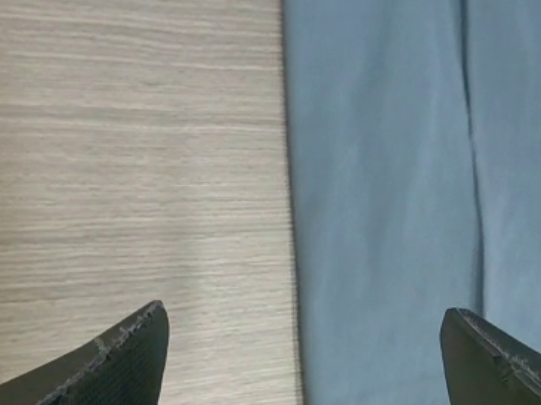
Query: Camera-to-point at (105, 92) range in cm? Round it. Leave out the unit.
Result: 33
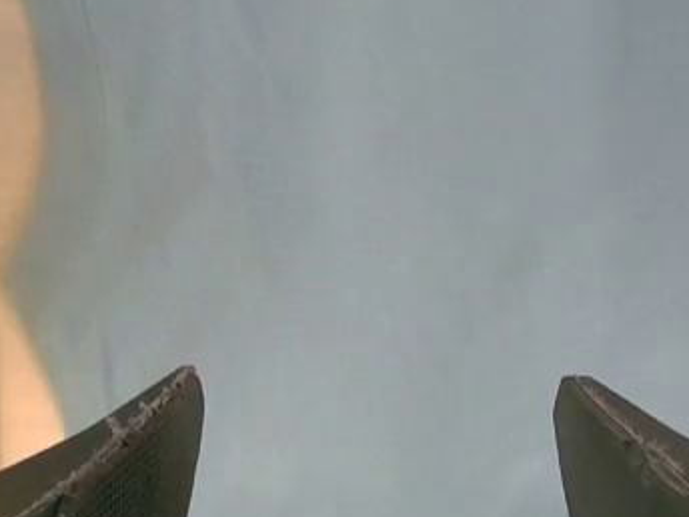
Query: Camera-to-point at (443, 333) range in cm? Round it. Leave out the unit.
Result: 39
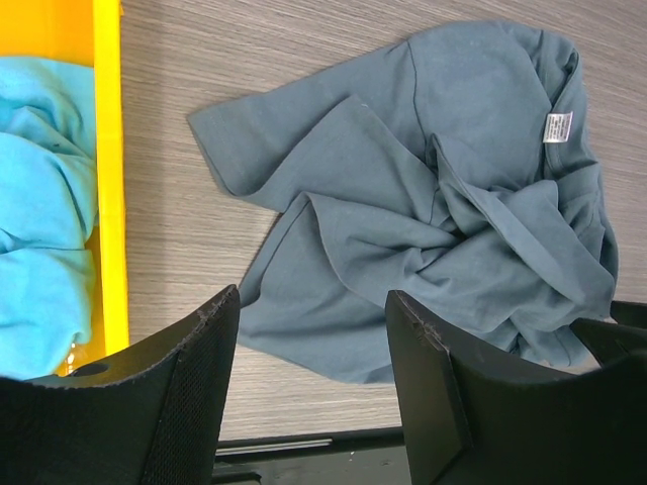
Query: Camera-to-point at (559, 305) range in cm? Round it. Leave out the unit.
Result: 34
